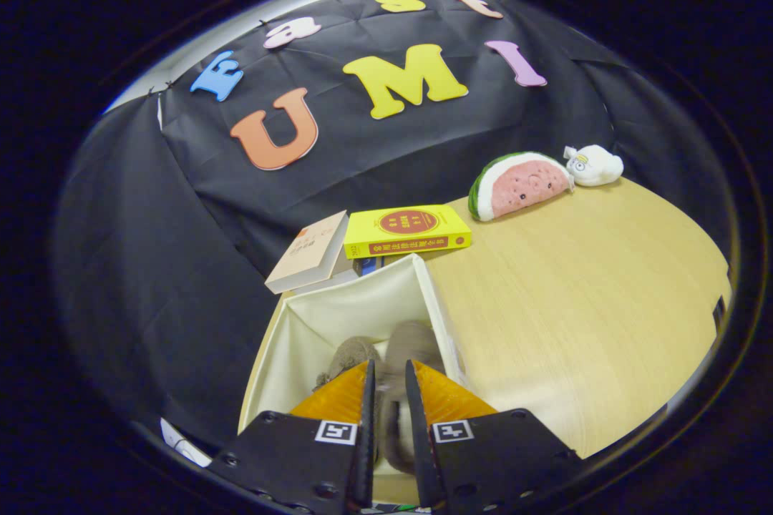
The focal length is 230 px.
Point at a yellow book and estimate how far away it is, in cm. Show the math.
Pixel: (406, 230)
Opposite edges: (345, 235), (466, 224)
Span in the image = √((466 - 345)² + (235 - 224)²) = 121 px
True span ≈ 26.9 cm
Distance from the camera = focal length × true span / span in the image = 230 × 26.9 / 121 = 51.1 cm
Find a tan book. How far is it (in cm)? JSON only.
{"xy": [308, 252], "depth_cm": 52.2}
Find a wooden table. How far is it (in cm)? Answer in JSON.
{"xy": [576, 301], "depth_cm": 26.7}
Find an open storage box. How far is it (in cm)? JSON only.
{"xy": [305, 336], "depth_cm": 28.6}
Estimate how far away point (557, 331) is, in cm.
24.9
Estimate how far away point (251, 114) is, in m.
0.535
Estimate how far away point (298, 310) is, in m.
0.287
